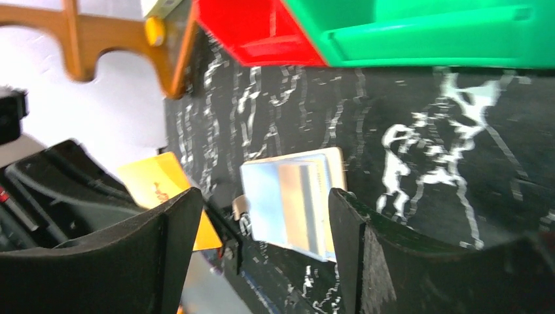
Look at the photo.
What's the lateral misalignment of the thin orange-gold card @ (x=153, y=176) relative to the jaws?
Approximately 82 millimetres left.

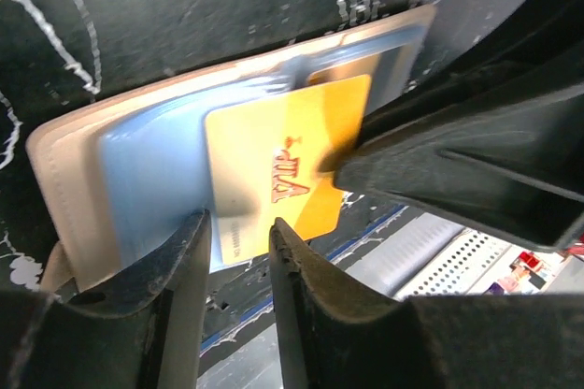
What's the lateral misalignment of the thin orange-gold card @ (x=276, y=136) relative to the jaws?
Approximately 13 millimetres right.

